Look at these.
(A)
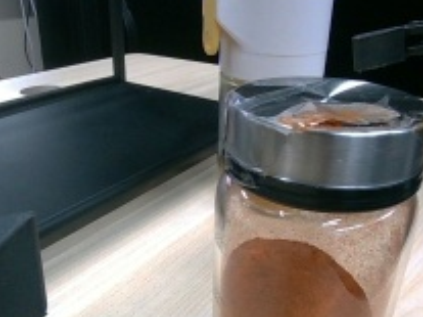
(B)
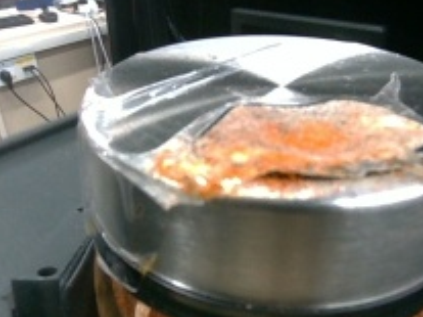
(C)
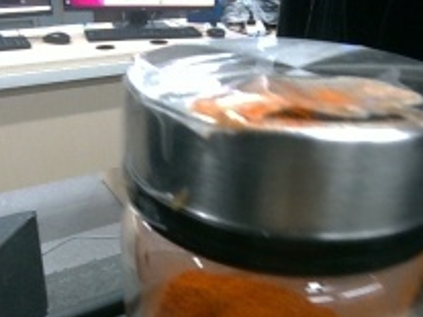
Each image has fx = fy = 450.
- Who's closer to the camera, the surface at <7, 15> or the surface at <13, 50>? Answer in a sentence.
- Between the surface at <7, 15> and the surface at <13, 50>, the one that comes first in depth is the surface at <13, 50>.
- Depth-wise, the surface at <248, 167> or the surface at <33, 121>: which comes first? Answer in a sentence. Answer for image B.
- Looking at the surface at <248, 167> and the surface at <33, 121>, the camera sits closer to the surface at <248, 167>.
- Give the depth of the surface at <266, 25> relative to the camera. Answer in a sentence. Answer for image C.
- Relative to the camera, the surface at <266, 25> sits at a depth of 1.828 m.
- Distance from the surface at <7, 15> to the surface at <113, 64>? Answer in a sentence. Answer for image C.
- The segment joining the surface at <113, 64> and the surface at <7, 15> has a length of 0.650 m.
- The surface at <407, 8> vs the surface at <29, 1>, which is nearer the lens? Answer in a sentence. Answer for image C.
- In the depth comparison of the surface at <407, 8> and the surface at <29, 1>, the closer one is the surface at <407, 8>.
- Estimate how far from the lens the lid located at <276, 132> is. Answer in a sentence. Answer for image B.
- Looking through the camera, the lid located at <276, 132> is about 0.070 m away.
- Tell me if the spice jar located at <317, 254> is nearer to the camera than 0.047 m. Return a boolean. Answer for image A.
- false
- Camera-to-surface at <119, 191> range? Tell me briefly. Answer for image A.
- The camera depth at the surface at <119, 191> is 0.262 m.
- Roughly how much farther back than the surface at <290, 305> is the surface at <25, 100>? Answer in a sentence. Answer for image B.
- The camera's distance to the surface at <25, 100> is greater than its distance to the surface at <290, 305> by 1.560 m.
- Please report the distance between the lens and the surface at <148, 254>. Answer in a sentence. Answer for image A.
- The camera is separated from the surface at <148, 254> by 0.226 m.
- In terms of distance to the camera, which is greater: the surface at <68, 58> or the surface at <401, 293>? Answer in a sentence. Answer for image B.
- From the camera's viewpoint, the farther of the surface at <68, 58> and the surface at <401, 293> is the surface at <68, 58>.
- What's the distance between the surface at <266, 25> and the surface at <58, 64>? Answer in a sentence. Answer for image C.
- The distance separating the surface at <266, 25> and the surface at <58, 64> is roughly 0.844 m.
